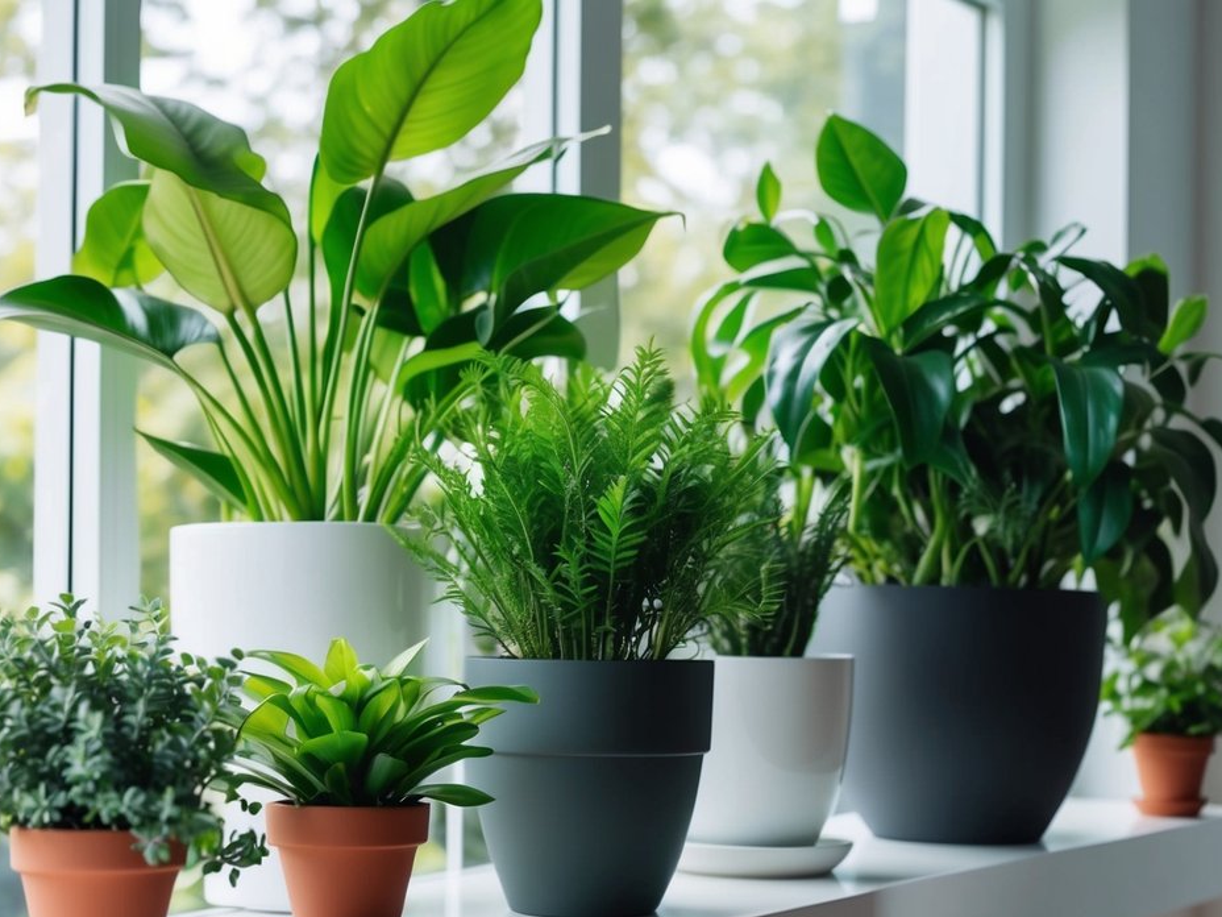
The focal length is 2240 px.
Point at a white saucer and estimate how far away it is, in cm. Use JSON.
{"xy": [765, 858], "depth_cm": 159.5}
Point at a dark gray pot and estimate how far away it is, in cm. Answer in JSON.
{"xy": [967, 705], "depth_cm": 176.4}
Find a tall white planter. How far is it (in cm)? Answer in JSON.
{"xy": [290, 617], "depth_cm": 142.8}
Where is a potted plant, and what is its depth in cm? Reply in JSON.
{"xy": [975, 474], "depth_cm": 179.1}
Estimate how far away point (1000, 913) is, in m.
1.669
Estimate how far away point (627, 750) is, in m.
1.379
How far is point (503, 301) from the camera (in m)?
1.491
